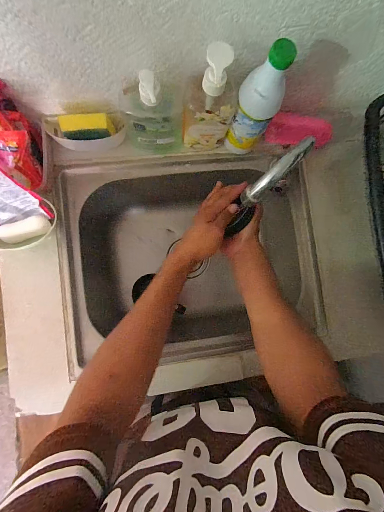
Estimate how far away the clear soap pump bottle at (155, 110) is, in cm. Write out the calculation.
Edge pixels: (149, 69), (150, 152)
Actual size ≈ 13.6 cm
Apparent size = √((150 − 149)² + (152 − 69)²) = 83 px
Focal length ≈ 250 px
Depth = focal length × actual size / apparent size = 250 × 13.6 / 83 = 41.0 cm
